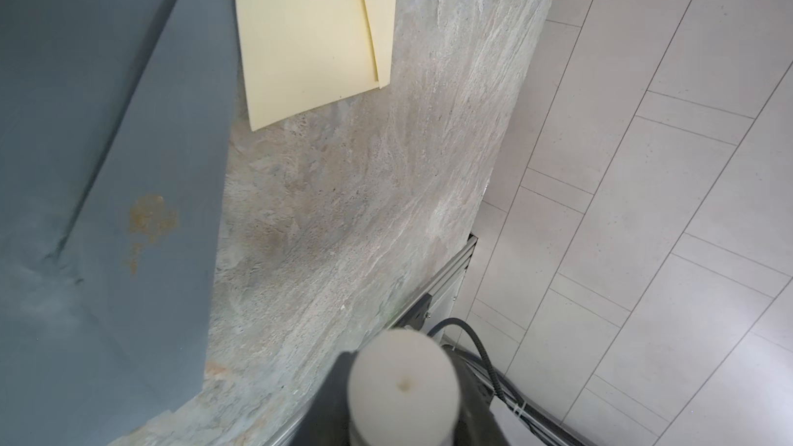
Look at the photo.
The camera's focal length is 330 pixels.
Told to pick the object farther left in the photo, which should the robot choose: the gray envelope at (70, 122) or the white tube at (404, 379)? the gray envelope
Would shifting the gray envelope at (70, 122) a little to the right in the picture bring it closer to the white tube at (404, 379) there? yes
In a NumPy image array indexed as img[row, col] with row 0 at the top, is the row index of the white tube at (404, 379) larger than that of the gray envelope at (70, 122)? yes
